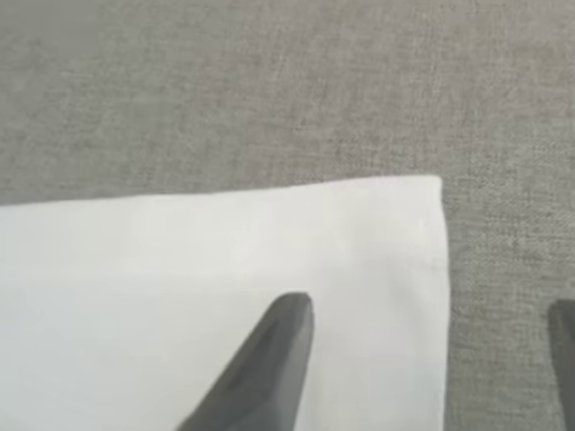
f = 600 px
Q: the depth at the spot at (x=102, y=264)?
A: 0.137 m
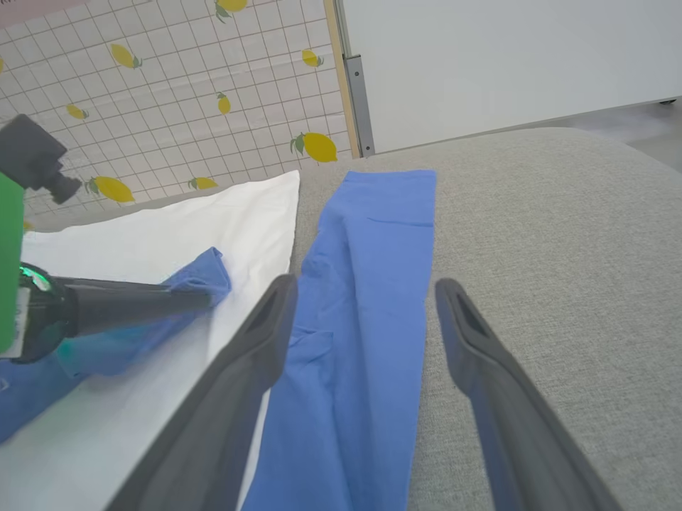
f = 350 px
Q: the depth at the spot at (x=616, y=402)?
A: 0.171 m
